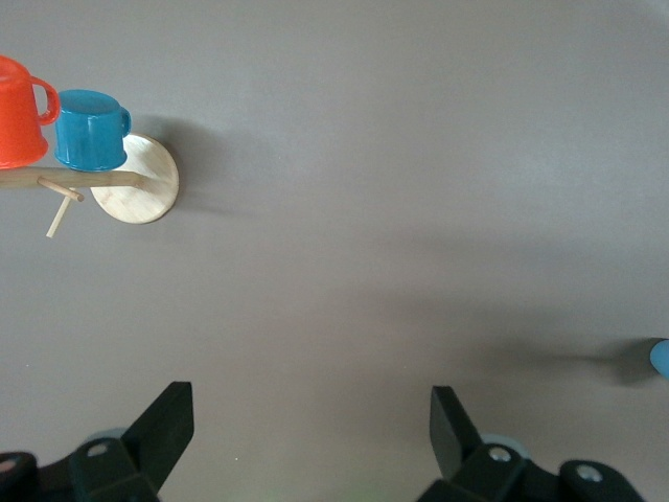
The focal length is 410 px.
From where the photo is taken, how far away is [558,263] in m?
0.612

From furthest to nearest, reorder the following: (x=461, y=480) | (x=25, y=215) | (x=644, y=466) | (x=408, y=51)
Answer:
(x=644, y=466), (x=25, y=215), (x=408, y=51), (x=461, y=480)

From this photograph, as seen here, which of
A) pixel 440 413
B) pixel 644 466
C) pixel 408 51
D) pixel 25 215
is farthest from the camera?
pixel 644 466

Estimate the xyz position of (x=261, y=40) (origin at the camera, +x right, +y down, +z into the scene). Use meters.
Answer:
(-0.106, -0.301, 0.563)

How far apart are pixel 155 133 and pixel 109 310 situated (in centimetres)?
28.7

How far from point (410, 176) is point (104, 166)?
398 mm

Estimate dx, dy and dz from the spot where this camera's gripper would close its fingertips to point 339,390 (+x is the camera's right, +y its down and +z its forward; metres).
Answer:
(0.013, 0.157, 0.493)

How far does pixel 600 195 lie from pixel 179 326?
0.673 m

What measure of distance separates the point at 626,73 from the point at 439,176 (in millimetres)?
292

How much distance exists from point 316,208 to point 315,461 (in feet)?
1.397

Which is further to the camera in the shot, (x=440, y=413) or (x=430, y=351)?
(x=430, y=351)

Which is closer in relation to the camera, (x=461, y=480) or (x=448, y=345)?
(x=461, y=480)

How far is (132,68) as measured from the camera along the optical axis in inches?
22.54

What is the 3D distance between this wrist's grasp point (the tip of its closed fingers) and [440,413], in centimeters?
5.3

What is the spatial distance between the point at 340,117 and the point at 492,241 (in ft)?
0.954

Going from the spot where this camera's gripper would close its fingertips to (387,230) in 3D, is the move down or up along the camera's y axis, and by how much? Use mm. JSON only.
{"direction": "up", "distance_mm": 100}

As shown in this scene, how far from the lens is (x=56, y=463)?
4.19 inches

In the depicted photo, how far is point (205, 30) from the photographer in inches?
22.11

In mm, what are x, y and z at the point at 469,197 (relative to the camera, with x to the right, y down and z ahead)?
(195, -86, 597)

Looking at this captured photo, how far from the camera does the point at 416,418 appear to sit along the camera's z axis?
2.177 feet

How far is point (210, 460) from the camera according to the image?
2.249 feet

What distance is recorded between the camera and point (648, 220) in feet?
1.960

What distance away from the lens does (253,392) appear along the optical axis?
2.168 feet

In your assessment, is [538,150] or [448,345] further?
[448,345]

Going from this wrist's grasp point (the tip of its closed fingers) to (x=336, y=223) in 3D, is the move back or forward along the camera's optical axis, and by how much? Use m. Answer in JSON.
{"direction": "forward", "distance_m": 0.444}

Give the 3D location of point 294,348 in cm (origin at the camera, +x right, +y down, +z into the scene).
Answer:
(-6.9, 14.8, 64.5)

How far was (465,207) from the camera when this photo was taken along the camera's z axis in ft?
1.969
